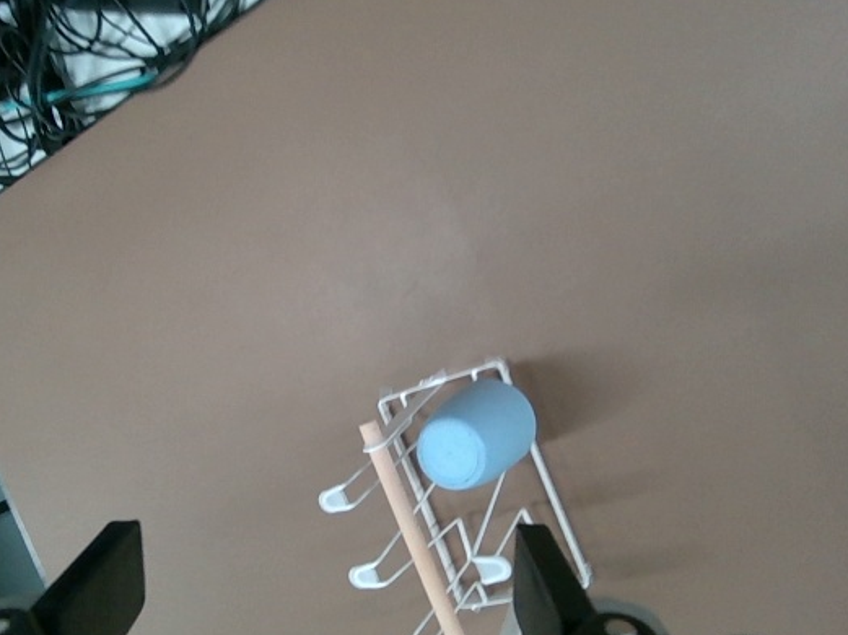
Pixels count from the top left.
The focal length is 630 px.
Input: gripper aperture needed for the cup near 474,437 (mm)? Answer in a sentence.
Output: The true width of the cup near 474,437 is 64 mm.
